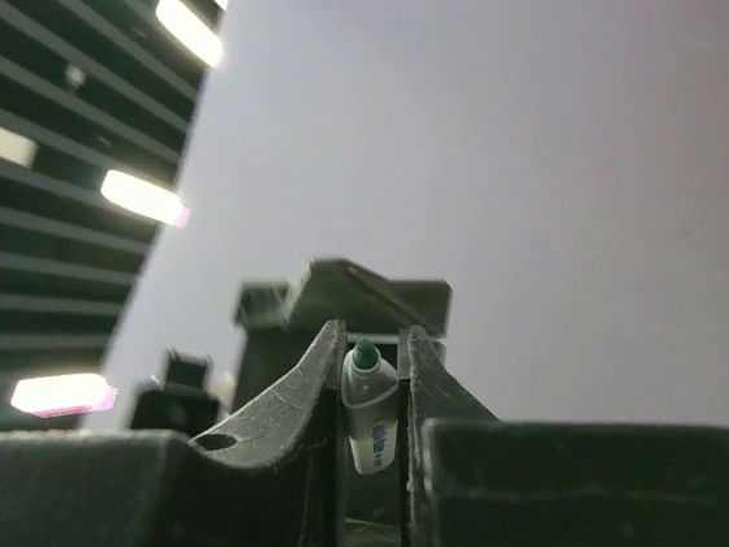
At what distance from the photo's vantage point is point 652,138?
2.194 ft

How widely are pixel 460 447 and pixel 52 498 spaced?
24mm

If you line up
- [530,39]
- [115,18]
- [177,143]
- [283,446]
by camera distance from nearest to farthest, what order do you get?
[283,446] < [530,39] < [115,18] < [177,143]

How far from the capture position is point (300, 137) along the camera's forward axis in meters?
0.819

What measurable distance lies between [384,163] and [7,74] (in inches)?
73.36

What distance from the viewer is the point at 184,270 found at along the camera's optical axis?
2.868ft

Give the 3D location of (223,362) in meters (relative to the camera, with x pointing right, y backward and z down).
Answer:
(-0.205, -0.843, 0.130)

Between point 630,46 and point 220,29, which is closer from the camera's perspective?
point 630,46

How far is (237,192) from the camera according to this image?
2.785 feet

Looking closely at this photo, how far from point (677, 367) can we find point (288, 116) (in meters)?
0.618

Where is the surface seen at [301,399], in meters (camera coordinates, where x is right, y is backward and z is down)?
(-0.010, -0.094, 0.021)

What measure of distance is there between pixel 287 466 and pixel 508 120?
727mm

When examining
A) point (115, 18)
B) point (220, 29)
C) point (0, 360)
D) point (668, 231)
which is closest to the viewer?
point (668, 231)

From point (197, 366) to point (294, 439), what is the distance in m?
0.232

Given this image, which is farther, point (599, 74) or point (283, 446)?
point (599, 74)

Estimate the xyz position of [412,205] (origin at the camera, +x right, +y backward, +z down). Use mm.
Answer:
(65, -763, -93)

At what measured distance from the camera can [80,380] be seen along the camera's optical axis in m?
2.827

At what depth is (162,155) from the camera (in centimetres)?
273.0

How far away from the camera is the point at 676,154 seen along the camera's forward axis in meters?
0.660

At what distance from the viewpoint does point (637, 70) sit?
677 mm

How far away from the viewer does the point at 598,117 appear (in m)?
0.690

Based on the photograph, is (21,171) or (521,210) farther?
(21,171)

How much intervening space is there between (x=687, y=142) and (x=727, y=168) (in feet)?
0.179
